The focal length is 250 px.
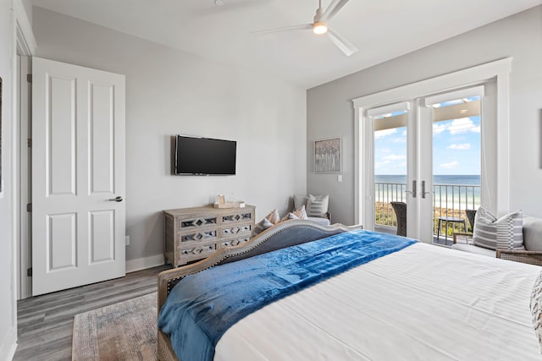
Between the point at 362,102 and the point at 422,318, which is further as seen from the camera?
the point at 362,102

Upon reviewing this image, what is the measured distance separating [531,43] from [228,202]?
4008 mm

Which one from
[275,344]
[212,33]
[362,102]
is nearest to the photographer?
[275,344]

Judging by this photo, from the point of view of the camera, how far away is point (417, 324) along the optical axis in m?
0.92

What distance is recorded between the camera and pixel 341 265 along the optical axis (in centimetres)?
145

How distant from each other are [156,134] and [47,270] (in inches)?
72.8

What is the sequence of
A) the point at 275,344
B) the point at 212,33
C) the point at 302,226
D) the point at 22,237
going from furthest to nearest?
1. the point at 212,33
2. the point at 22,237
3. the point at 302,226
4. the point at 275,344

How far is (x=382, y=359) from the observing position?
0.74 meters

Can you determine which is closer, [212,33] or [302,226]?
[302,226]

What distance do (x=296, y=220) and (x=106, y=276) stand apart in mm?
2348

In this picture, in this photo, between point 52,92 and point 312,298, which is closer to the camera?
point 312,298

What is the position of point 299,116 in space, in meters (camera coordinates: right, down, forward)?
(0.56, -1.28, 4.93)

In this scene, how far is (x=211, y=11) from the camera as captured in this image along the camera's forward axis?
8.64 ft

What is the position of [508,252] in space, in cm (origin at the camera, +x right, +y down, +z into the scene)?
(204, 62, 214)

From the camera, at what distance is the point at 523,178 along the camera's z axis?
2.66m

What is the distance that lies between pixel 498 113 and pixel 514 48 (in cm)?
70

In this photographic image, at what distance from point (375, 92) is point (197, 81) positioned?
272cm

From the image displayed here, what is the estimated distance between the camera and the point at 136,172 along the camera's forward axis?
3.12 m

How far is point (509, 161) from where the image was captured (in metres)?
2.75

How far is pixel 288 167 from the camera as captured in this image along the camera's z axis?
4.74 m

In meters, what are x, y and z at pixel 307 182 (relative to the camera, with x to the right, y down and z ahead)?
(0.74, 0.03, 5.02)

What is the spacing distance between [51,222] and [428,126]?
15.3 ft

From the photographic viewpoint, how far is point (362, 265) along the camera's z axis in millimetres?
1544
